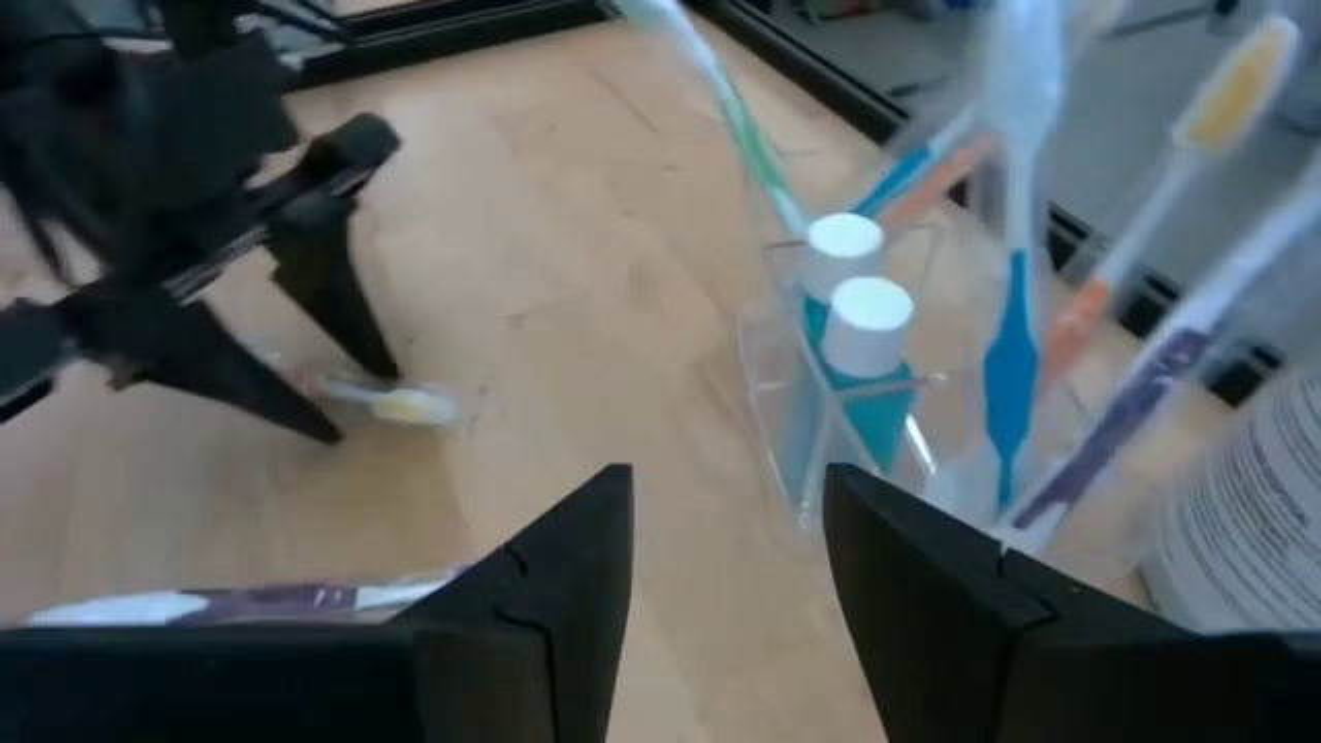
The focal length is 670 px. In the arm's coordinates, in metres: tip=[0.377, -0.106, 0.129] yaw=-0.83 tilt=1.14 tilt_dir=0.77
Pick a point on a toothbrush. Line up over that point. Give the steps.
Toothbrush: pixel (1222, 114)
Where the gripper would land: (725, 734)
Offset right in the picture ~ 0.119 m
Offset up in the picture ~ 0.085 m
Picture right, in the arm's axes = (cos(yaw), sin(yaw)) = (cos(-0.83), sin(-0.83)) = (0.675, -0.738)
Picture up, in the arm's axes = (-sin(yaw), cos(yaw)) = (0.738, 0.675)
Move = offset right * picture right + offset up * picture up = 0.119 * (0.675, -0.738) + 0.085 * (0.738, 0.675) = (0.143, -0.030) m
Target = tip + move = (0.377, -0.106) + (0.143, -0.030) = (0.520, -0.136) m
Distance to move = sqrt(0.143**2 + (-0.030)**2) = 0.146 m
Lined up before moving (within 0.02 m)? 0.146 >= 0.02, so no
